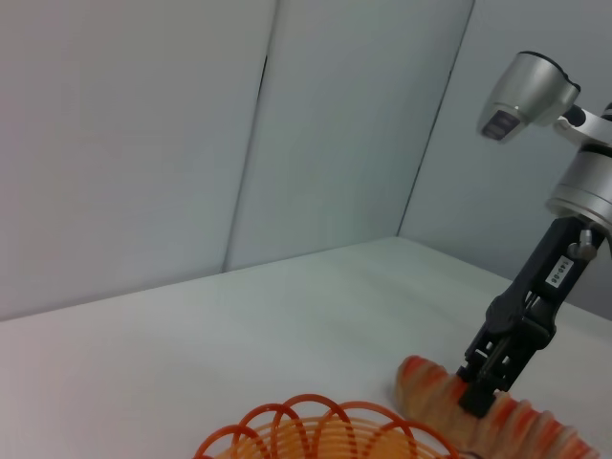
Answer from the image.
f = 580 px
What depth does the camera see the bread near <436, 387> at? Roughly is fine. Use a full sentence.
As far as I can tell, the bread near <436, 387> is 435 mm from the camera.

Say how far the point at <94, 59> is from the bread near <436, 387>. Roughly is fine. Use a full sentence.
The direct distance between the point at <94, 59> and the bread near <436, 387> works out to 341 mm.

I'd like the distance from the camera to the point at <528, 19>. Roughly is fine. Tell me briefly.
The camera depth at the point at <528, 19> is 826 mm.

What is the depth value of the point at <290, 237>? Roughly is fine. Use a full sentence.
The point at <290, 237> lies at roughly 702 mm from the camera.

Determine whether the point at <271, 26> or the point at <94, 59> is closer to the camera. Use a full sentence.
Measured from the camera, the closer of the point at <271, 26> and the point at <94, 59> is the point at <94, 59>.

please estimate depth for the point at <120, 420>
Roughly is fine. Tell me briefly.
The point at <120, 420> sits 358 mm from the camera.

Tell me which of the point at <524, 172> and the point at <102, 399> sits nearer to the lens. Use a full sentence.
Comparing the point at <524, 172> with the point at <102, 399>, the nearer to the camera is the point at <102, 399>.

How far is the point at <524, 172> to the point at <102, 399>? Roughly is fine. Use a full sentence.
The point at <102, 399> lies at a distance from the point at <524, 172> of about 692 mm.

